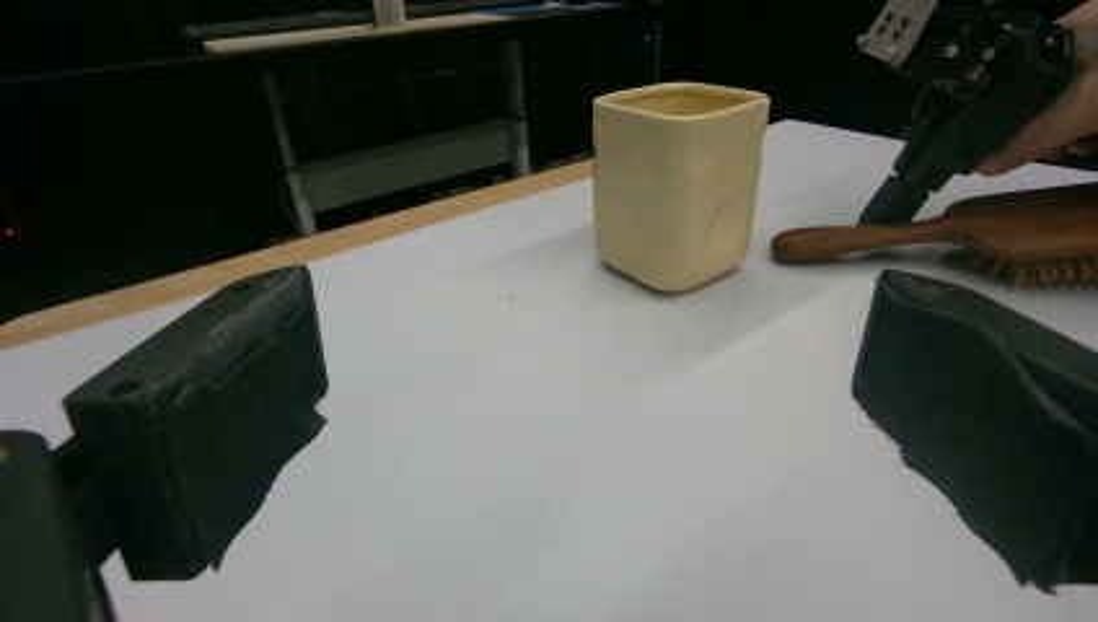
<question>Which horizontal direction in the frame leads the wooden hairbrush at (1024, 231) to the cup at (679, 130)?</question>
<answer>Left.</answer>
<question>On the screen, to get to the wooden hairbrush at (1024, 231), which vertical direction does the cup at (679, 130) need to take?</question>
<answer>Down.</answer>
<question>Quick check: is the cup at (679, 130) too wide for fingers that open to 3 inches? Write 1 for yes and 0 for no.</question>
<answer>1</answer>
